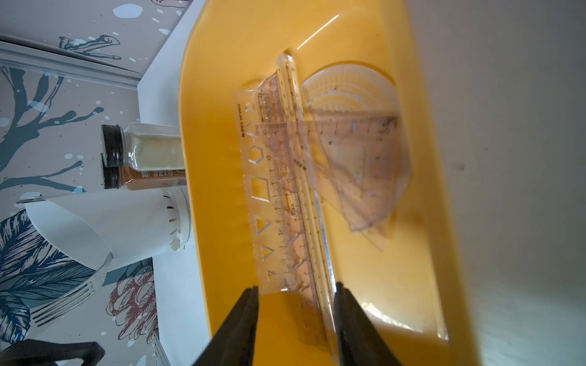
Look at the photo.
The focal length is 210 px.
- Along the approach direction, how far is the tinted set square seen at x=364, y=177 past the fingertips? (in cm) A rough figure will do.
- 5 centimetres
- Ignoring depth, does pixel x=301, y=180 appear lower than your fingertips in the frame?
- no
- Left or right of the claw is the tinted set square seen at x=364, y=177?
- right
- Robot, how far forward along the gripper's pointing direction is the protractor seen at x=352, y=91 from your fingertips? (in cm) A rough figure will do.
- 7 centimetres
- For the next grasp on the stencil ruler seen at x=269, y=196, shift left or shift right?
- left
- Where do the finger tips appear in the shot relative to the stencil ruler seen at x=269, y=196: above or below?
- below
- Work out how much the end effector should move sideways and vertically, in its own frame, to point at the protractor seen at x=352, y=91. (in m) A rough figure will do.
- right by 0.04 metres, up by 0.08 metres
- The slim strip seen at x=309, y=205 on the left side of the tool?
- no
